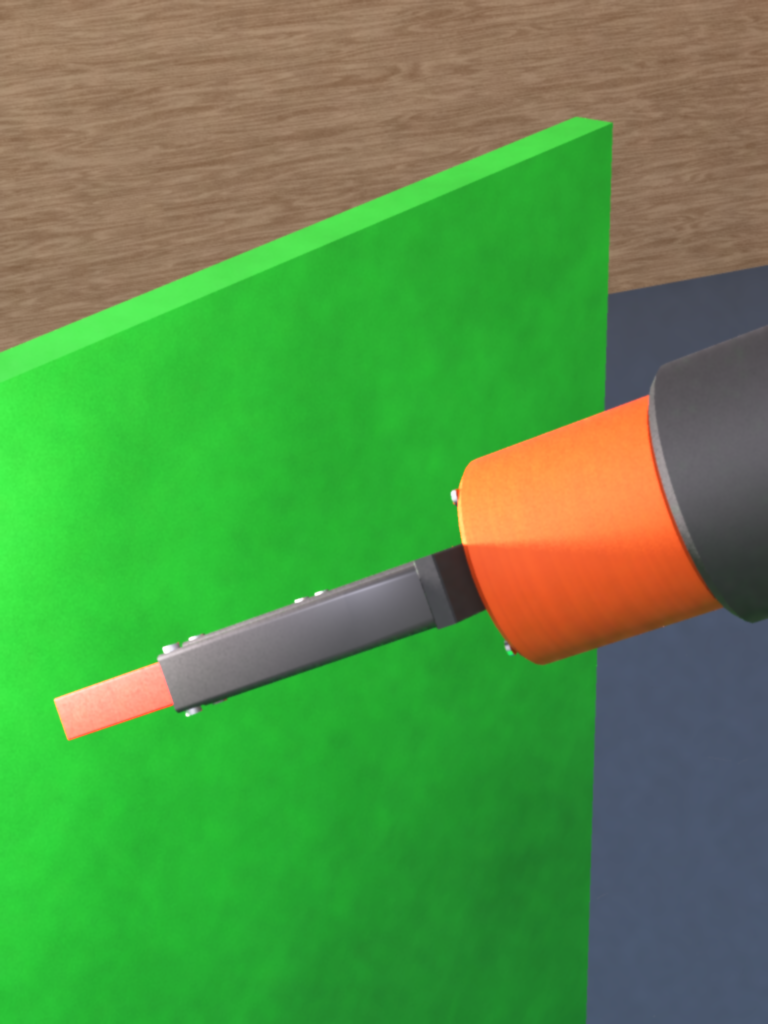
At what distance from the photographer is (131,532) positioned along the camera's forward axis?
2.319 ft

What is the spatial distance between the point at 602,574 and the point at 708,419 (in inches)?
1.94

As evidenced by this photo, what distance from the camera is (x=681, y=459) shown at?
1.592 ft

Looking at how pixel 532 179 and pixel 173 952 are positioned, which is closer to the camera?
pixel 173 952

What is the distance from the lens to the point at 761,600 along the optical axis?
1.625 ft

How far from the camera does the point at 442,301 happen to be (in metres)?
0.831

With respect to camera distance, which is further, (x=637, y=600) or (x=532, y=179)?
(x=532, y=179)

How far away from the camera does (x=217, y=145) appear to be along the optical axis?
11.688ft

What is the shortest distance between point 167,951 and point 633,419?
378 millimetres

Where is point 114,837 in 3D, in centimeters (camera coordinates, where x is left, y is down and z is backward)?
(10.2, 12.3, -74.3)

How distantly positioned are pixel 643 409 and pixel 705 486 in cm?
3.5

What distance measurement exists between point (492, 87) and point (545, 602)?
3.351 meters

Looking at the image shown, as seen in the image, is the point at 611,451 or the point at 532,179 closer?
the point at 611,451

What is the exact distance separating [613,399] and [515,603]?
3068mm

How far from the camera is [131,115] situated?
3.472 m

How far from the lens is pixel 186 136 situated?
3531mm

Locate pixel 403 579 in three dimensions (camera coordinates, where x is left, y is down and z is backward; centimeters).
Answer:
(-0.5, 1.7, -50.1)

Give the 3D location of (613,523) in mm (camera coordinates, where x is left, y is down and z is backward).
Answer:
(-58, 3, -498)

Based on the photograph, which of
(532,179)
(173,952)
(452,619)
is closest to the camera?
(452,619)

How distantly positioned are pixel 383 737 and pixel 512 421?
15.6 centimetres

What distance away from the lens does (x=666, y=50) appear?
388.1 cm

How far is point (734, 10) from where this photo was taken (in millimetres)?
3910

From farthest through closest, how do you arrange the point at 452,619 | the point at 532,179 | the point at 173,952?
the point at 532,179
the point at 173,952
the point at 452,619
